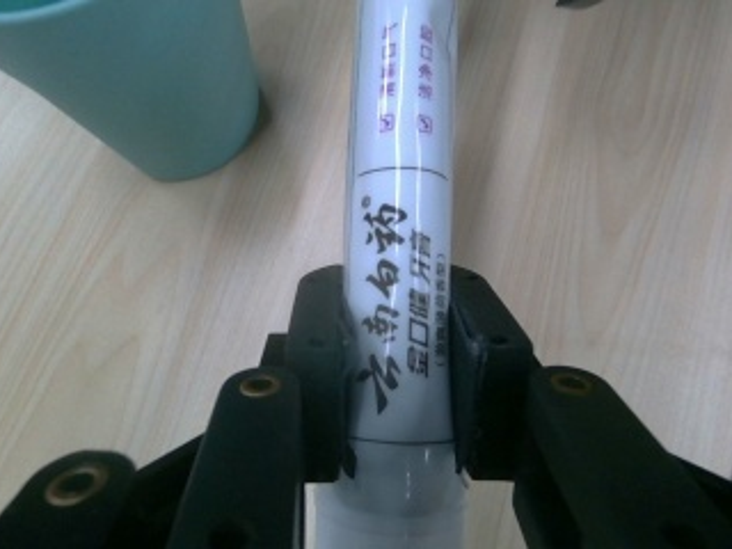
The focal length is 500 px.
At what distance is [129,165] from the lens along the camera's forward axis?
212 millimetres

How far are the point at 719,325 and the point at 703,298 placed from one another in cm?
1.1

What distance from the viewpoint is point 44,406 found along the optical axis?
187 mm

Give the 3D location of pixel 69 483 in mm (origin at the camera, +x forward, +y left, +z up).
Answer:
(57, 35, -25)

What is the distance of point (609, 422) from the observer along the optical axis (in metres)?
0.066

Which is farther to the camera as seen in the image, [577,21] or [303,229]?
[577,21]

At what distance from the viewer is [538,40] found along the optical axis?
0.739 feet

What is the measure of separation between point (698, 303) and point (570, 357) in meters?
0.053

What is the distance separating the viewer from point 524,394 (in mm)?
79

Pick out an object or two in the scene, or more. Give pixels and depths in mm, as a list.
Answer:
- pale wooden table (28, 284): 199 mm
- teal cup (131, 78): 141 mm

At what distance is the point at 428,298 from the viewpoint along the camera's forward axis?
92mm

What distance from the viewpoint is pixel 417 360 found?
89 mm

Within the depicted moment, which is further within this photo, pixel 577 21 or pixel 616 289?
pixel 577 21

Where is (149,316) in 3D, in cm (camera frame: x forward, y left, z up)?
(19.5, 8.7, -1.7)

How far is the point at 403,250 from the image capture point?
3.59 inches

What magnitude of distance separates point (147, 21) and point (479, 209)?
13.6 centimetres
